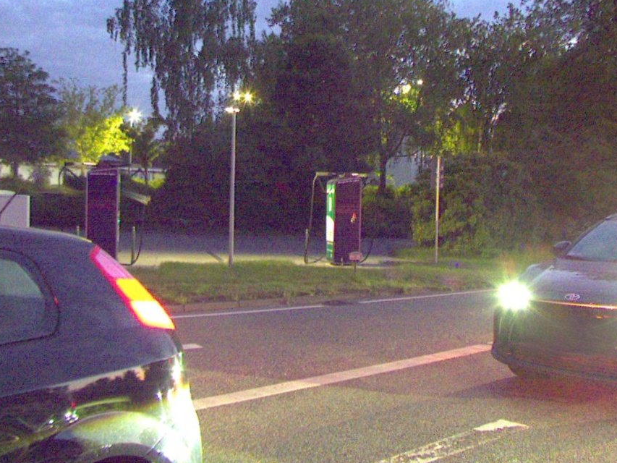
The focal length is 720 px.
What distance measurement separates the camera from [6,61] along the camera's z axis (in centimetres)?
4464

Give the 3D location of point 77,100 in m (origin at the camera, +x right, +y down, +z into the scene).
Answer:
(-21.84, -11.93, 66.00)

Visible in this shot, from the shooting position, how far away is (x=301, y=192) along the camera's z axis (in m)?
36.6

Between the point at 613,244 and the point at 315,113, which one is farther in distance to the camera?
the point at 315,113

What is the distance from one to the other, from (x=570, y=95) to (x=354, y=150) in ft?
38.7

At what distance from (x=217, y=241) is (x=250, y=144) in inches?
271

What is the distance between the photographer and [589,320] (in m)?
6.02

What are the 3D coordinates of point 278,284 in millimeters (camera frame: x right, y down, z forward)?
(-593, 965, 13647)

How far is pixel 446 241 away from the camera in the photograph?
24.2 meters

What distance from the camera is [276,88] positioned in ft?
122

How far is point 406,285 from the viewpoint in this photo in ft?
46.2

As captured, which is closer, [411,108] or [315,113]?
[315,113]

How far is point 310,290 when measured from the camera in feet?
41.9

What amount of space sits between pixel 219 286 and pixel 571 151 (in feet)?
69.0

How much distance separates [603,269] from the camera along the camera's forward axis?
648 cm

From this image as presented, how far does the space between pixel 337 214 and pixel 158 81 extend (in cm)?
2031

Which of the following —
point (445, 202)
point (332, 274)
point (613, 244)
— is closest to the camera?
point (613, 244)

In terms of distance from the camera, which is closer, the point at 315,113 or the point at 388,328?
the point at 388,328

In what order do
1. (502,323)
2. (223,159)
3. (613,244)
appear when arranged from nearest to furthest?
1. (502,323)
2. (613,244)
3. (223,159)

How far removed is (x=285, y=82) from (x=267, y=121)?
2321 millimetres

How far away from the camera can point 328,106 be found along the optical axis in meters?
36.6

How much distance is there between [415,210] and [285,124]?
548 inches

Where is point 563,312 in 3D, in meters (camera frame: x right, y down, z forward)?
(2.09, 0.64, 6.17)
